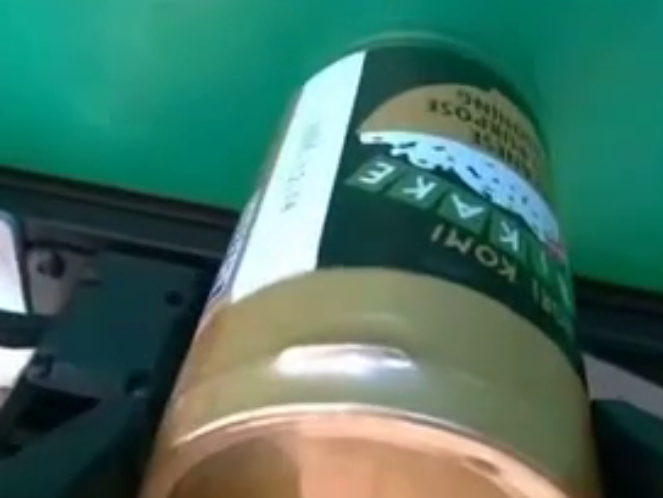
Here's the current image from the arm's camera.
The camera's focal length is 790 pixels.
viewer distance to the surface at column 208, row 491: 90 millimeters.
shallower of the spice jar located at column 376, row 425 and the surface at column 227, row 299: The spice jar located at column 376, row 425.
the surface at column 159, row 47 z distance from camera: 190 millimeters.
